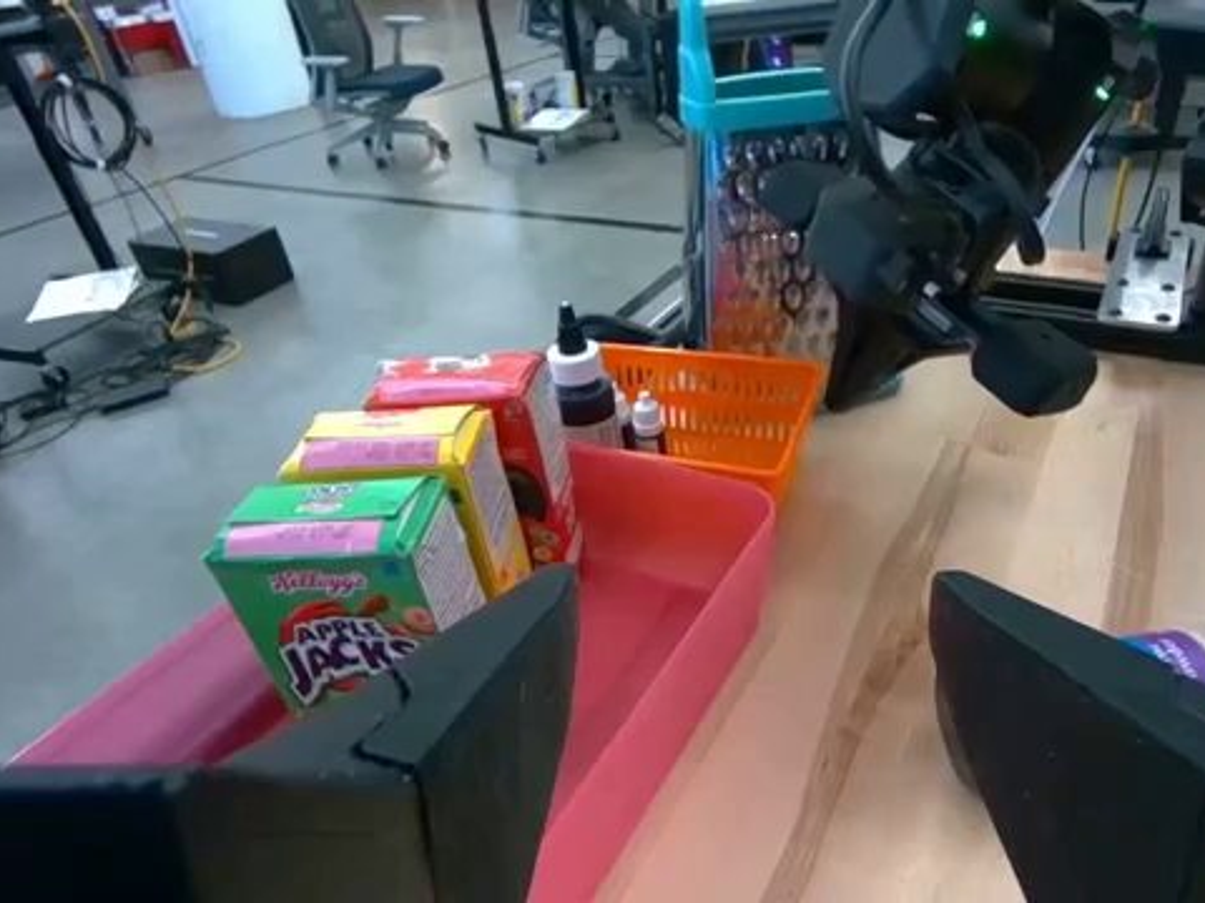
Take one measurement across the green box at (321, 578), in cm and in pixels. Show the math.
True size ~ 8.4 cm
Edges: (244, 624), (450, 504)
Size in the image = sqrt((450 - 244)**2 + (624 - 504)**2) = 238 px
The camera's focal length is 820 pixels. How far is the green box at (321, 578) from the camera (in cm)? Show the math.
Distance from the camera = focal length * true size / size in the image = 820 * 8.4 / 238 = 28.9 cm
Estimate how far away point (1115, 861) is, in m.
0.07
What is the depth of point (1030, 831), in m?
0.08
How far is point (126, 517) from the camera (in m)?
1.99
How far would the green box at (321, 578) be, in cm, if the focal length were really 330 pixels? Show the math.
Distance from the camera = focal length * true size / size in the image = 330 * 8.4 / 238 = 11.6 cm
